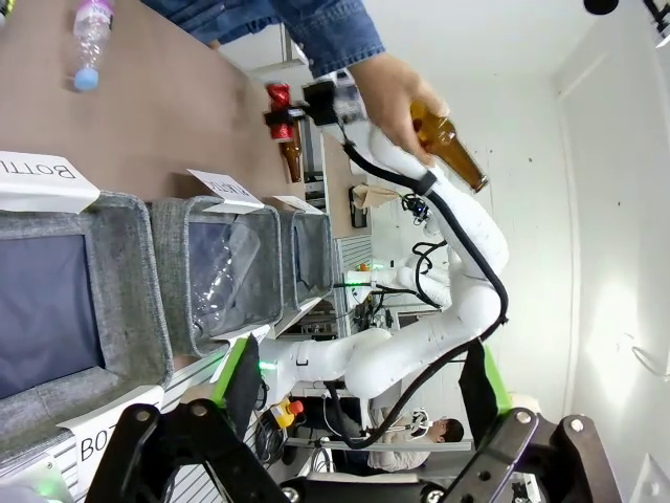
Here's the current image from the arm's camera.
Can you tell how far pixel (241, 241) is from the camera?
29.0 inches
Estimate the distance between the camera and pixel (553, 115).
115.2 inches
dist pixel (241, 241) to pixel (224, 123)?
9.9 inches
Is the distance from the camera to pixel (623, 278) greater than the distance to pixel (153, 370)?
yes
how far away is pixel (120, 304) from the camera in this shot
16.4 inches
